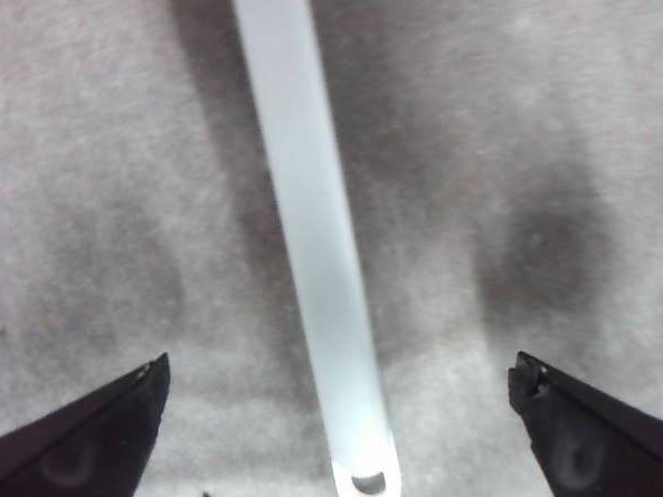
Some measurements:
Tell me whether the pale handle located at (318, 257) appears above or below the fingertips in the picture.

above

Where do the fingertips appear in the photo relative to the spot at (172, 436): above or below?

above

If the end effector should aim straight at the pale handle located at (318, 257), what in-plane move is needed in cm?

0.7 cm to the left; 2.4 cm up

